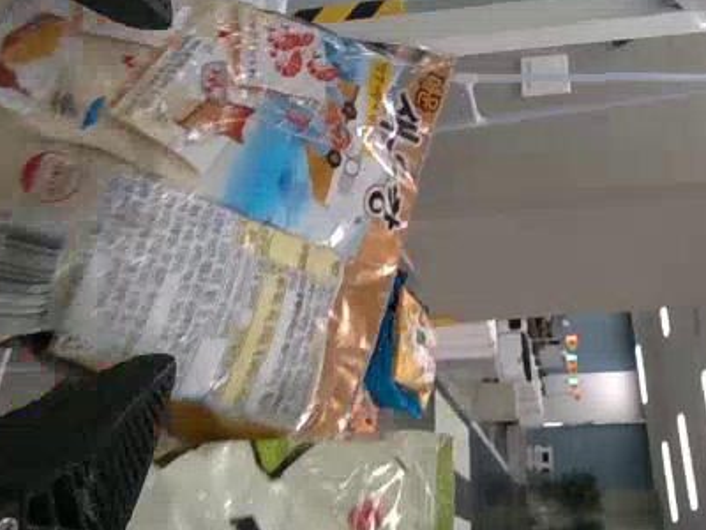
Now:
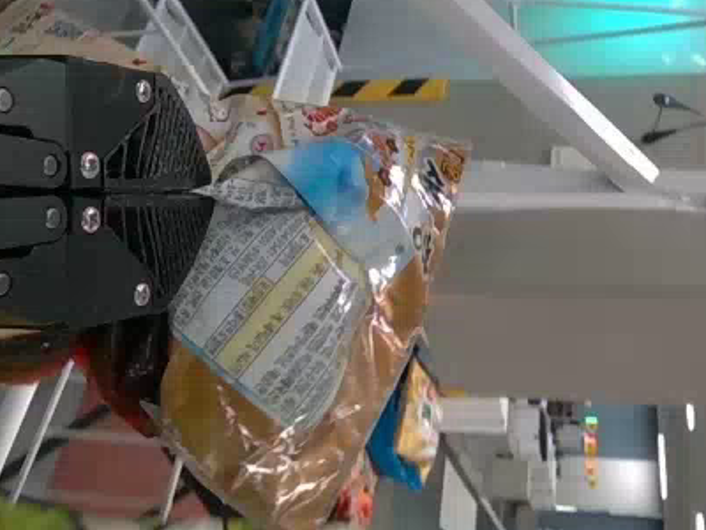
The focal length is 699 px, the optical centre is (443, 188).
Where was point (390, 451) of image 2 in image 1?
[389, 380]
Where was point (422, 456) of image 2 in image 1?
[421, 382]
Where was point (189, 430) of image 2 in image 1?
moved
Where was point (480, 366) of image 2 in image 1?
[466, 290]
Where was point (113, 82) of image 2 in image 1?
moved
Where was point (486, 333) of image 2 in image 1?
[469, 255]
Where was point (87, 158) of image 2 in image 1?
moved
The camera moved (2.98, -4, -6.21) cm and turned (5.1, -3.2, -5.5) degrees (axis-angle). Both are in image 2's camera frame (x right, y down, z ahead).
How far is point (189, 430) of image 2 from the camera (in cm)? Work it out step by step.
Same point in image 1: it moved, so can't triangulate
Depth ~ 15.3 cm
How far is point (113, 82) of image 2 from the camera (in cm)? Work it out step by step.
Same point in image 1: it moved, so can't triangulate
Depth ~ 13.3 cm
